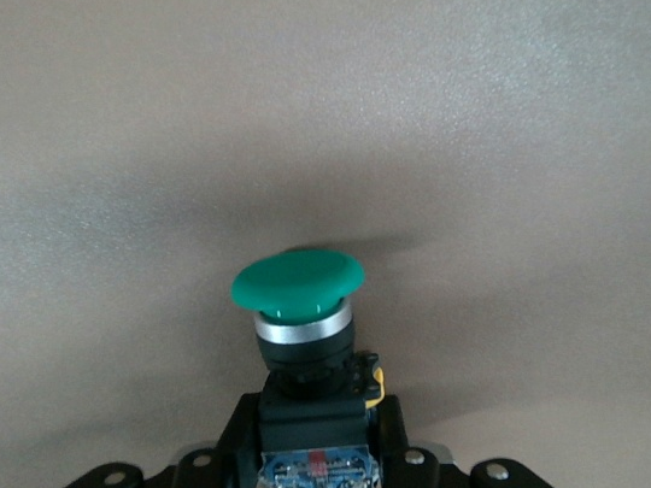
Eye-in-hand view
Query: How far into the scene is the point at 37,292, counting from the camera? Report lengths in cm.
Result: 15.7 cm from the camera.
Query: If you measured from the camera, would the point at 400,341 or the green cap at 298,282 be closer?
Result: The green cap at 298,282 is closer.
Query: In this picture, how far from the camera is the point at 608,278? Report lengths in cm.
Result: Estimated at 14.0 cm.
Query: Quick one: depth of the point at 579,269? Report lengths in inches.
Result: Maybe 5.5 in.
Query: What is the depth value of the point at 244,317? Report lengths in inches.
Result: That's 6.0 in.
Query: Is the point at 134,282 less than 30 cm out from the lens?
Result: Yes
